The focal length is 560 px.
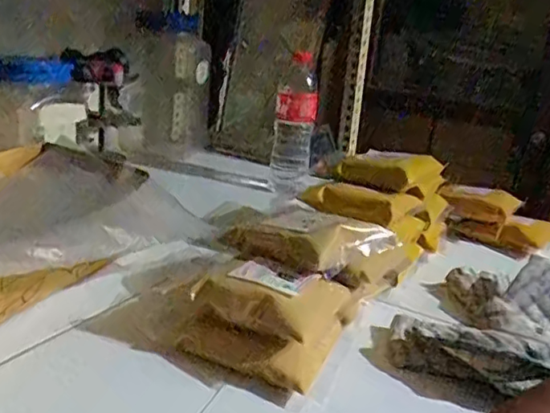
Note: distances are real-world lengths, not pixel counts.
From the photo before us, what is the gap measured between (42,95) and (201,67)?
1.016 ft

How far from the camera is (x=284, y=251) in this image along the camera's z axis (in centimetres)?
48.8

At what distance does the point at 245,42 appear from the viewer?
1103 mm

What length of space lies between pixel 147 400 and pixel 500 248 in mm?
497

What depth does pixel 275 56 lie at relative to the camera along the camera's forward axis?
108.1 cm

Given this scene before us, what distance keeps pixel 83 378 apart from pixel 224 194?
457 millimetres

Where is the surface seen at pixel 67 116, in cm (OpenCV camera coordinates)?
(-31.1, -13.4, 83.4)

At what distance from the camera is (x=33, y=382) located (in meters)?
0.534

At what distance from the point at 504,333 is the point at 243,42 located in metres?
0.819

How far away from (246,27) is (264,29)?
4.3 centimetres

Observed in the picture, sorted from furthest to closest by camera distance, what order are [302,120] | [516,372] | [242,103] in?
[242,103] > [302,120] > [516,372]

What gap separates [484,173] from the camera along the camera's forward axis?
78.2cm

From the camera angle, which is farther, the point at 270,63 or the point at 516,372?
the point at 270,63

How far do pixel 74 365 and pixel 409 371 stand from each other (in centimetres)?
31.8

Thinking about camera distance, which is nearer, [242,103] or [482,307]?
[482,307]

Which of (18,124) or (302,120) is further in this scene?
(302,120)

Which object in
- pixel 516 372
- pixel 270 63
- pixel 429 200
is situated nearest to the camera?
pixel 516 372

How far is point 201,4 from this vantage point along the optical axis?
110.0 cm

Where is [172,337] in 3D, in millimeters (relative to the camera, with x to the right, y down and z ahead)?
(-84, 107, 452)

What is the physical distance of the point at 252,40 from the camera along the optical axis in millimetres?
1093

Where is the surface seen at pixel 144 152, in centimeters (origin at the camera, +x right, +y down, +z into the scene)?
(-24.3, -10.1, 103.6)

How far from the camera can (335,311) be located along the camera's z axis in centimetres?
48.9

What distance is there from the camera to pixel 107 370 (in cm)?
54.4
